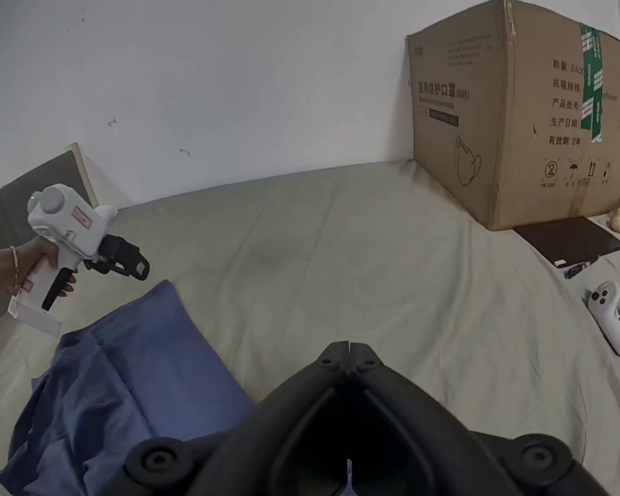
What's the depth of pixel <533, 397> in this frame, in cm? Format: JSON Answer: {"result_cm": 21.9}
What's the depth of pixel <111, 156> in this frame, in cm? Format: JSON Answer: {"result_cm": 102.6}
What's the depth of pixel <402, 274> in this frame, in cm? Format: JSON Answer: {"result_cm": 45.8}
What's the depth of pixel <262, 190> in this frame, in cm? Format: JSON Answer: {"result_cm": 93.1}
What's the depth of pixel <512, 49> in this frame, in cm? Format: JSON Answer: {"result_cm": 31.0}
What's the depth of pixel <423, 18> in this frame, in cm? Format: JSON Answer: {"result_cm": 70.5}
